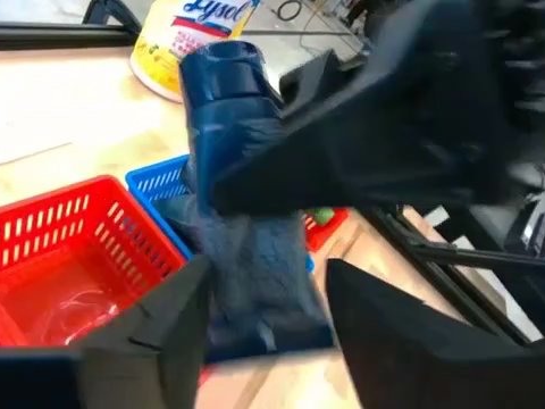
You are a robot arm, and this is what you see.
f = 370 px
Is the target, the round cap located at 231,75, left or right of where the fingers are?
Left.
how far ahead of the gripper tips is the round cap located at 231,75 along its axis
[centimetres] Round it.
~3 centimetres.
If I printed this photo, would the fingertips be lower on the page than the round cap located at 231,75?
Yes.
